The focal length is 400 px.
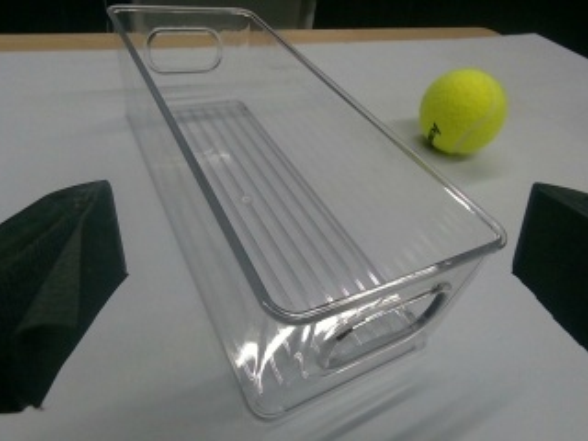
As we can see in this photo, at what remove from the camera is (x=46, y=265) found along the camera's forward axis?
0.206 ft

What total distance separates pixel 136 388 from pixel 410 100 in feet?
1.18

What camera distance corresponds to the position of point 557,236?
0.247ft

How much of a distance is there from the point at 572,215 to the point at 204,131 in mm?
268

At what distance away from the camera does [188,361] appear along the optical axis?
0.17m

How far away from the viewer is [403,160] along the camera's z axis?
0.18 m

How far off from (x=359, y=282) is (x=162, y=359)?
0.346ft

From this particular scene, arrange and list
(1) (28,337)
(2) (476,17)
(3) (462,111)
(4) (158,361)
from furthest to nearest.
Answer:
1. (2) (476,17)
2. (3) (462,111)
3. (4) (158,361)
4. (1) (28,337)

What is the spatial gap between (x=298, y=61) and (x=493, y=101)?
15.5 centimetres

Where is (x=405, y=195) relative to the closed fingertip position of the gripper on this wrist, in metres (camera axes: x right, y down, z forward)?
(0.047, -0.008, 0.085)

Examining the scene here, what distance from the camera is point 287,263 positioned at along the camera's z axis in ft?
0.71

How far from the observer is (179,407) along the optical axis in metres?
0.16

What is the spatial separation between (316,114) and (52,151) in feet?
0.57

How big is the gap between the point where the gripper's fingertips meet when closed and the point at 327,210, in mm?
150

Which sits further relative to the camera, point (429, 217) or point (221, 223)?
point (429, 217)

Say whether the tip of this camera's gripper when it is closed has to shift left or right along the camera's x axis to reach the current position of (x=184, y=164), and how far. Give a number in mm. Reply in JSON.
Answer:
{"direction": "left", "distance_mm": 49}

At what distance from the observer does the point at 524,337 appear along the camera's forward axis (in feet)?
0.68

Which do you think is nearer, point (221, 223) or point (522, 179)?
point (221, 223)

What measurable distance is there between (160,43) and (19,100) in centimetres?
11.4

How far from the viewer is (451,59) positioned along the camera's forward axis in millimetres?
521

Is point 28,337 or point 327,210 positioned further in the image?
point 327,210

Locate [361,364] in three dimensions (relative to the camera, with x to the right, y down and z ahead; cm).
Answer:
(3.0, 6.5, 18.0)

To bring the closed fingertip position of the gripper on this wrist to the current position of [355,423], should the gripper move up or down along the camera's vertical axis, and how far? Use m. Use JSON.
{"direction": "down", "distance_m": 0.087}

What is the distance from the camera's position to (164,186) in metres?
0.24

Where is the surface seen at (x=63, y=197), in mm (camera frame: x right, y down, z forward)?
(-43, -4, 76)

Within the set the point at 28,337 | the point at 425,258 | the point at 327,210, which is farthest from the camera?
the point at 327,210

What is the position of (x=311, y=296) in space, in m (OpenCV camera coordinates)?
(0.009, 0.039, 0.203)
